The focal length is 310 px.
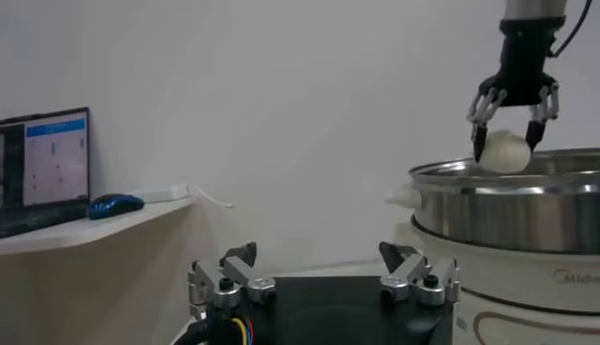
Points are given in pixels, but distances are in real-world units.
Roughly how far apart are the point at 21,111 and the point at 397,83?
869mm

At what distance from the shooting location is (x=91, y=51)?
69.5cm

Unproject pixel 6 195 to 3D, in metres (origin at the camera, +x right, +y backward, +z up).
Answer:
(-0.671, -0.690, -0.045)

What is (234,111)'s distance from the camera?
2.252 ft

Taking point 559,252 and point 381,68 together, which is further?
point 381,68

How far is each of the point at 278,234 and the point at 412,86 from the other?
44.0 cm

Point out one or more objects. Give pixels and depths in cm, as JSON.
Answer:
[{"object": "bun", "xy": [504, 150], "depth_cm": 43.7}]

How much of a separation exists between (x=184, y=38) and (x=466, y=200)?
0.66 metres

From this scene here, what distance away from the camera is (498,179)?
283mm

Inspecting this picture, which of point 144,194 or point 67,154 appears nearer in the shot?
point 144,194

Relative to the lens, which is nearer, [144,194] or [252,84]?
[144,194]

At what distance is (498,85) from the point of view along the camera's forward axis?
1.358 ft

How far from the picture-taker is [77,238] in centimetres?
37.6

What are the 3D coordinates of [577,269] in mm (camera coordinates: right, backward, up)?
(230, -255, -78)

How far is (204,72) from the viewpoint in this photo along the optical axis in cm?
68.3

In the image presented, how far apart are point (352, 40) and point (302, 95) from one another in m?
0.16

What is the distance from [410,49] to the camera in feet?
2.13

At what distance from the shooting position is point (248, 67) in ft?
2.22
